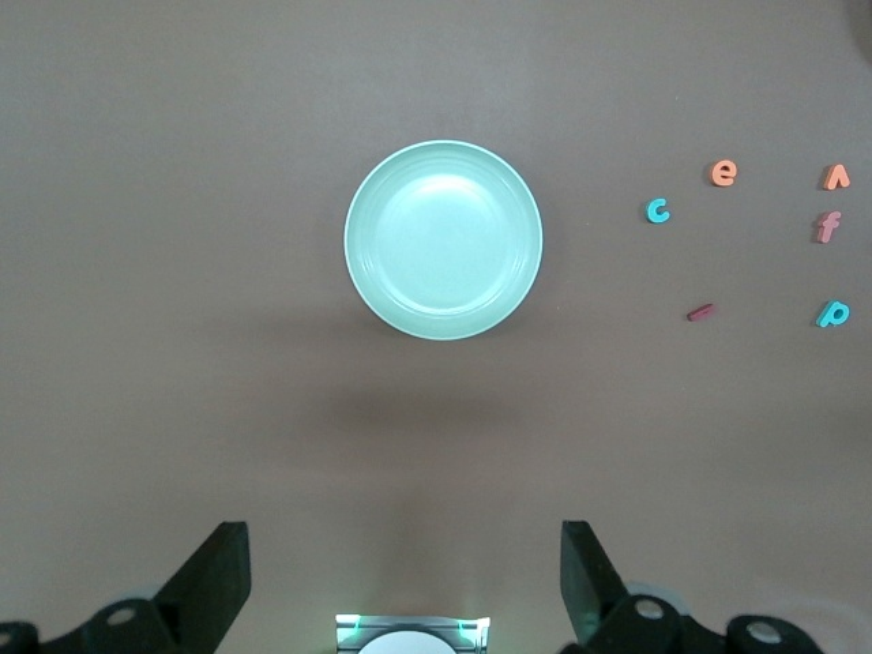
**Question:** The green plate at 444,241: how wide? [meters] Digits only.
**Answer:** 0.198

**Question:** How much distance separates the camera from the green plate at 444,241? [meters] Digits only.
**Answer:** 0.544

